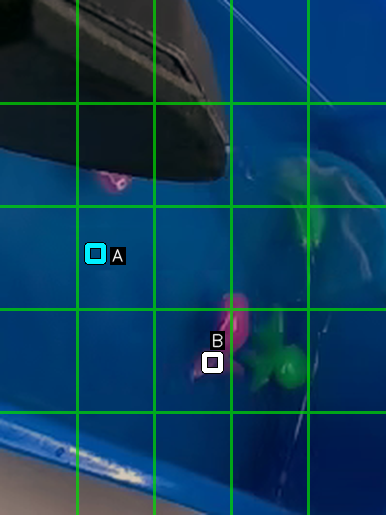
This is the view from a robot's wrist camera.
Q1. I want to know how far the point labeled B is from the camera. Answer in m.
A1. 0.293 m

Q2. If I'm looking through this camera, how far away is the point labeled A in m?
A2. 0.256 m

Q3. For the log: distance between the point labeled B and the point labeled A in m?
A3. 0.068 m

